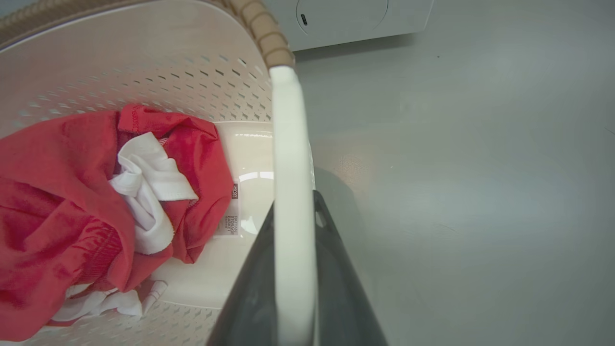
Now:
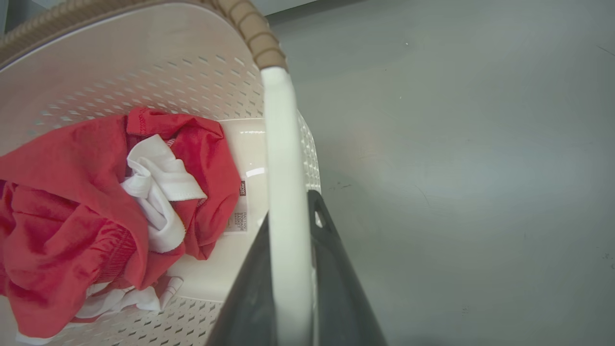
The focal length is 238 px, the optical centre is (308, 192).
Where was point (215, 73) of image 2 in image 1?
moved
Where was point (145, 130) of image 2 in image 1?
moved
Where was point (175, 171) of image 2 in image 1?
moved
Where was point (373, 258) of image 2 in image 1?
out of view
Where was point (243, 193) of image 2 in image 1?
moved
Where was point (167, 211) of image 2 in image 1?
moved
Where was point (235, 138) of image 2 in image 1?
moved
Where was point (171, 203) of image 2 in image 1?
moved
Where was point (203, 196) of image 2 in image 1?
moved
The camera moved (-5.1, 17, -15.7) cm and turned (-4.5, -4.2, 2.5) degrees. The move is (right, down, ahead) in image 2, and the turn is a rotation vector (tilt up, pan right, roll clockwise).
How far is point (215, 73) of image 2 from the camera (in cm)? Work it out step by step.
Match in image 1: it moved, so can't triangulate
Depth ~ 15.6 cm
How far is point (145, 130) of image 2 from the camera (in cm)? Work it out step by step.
Match in image 1: it moved, so can't triangulate
Depth ~ 19.4 cm
